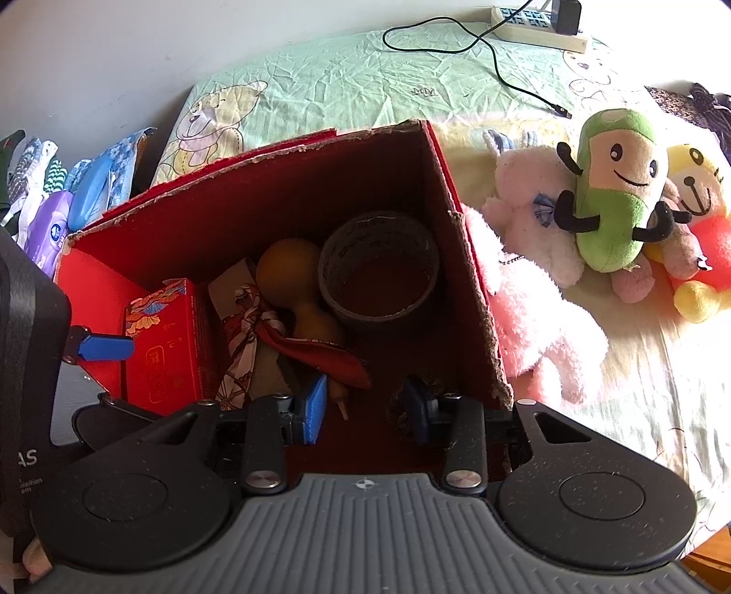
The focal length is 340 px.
### Tell me how far into the scene the open red box at (465,273) sits, measured from the camera. Roughly is fine. Don't use digits.
Five inches.

### Of the plush toys at (607,191) and the point at (520,173), which lies nearer to the camera?
The plush toys at (607,191).

### Distance between the bed sheet at (365,82) and the point at (208,328) please
Roughly is fine. Don't use digits.
Thirteen inches.

### Estimate how far the point at (548,61) lies from the point at (456,30) in the physical scene. Roughly is fine. Don't use digits.
Six inches.

### between the bed sheet at (365,82) and the point at (539,222) which is further from camera
The bed sheet at (365,82).

### Next, the distance between the open red box at (465,273) and the plush toys at (607,191). Roughly is fine. Don't use digits.
Five inches.

### Depth check: is the point at (456,30) in front of the point at (208,328) from the camera's point of view? Reply YES or NO.
NO.

